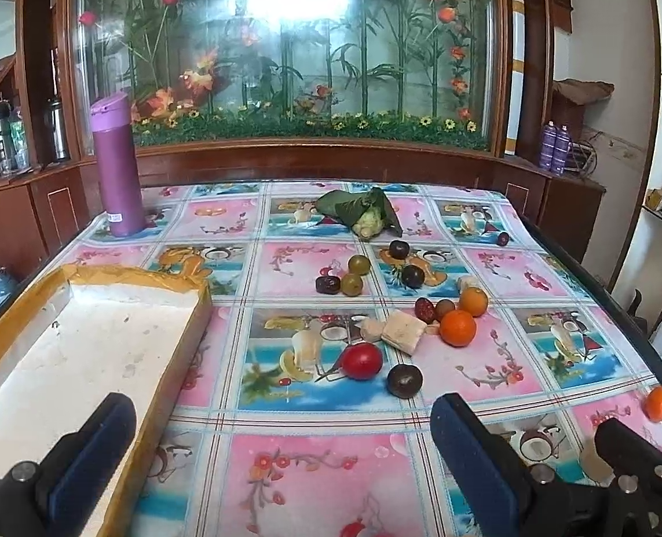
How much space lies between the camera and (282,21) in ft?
3.65

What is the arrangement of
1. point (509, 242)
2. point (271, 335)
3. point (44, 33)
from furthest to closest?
point (44, 33), point (509, 242), point (271, 335)

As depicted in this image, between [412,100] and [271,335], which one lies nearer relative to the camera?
[271,335]

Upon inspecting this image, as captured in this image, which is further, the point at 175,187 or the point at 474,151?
the point at 474,151

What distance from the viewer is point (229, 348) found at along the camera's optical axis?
0.29m

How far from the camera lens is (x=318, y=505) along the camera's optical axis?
180 mm

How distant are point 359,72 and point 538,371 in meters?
1.31

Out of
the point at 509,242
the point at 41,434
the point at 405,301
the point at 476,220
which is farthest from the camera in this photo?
the point at 476,220

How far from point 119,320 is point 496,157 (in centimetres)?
151.6

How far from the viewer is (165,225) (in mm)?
521

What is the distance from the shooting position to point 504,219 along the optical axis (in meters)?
0.60

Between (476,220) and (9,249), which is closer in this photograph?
(476,220)

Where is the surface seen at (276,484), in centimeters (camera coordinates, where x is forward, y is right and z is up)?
(19.0, -3.0, -13.4)

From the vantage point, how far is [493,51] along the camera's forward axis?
3.961ft

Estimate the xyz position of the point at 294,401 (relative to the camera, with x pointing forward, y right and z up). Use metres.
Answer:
(0.253, -0.026, -0.099)

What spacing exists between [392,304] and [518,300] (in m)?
0.17

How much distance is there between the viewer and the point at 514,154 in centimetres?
152.1

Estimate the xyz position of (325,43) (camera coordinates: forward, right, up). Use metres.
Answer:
(1.183, 0.010, 0.875)

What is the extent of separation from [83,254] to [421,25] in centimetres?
143.1

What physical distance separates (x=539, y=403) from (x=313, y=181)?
0.52 meters

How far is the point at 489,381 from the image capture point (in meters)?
0.28

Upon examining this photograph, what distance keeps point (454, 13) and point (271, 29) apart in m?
0.75

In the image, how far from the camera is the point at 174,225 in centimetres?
52.2
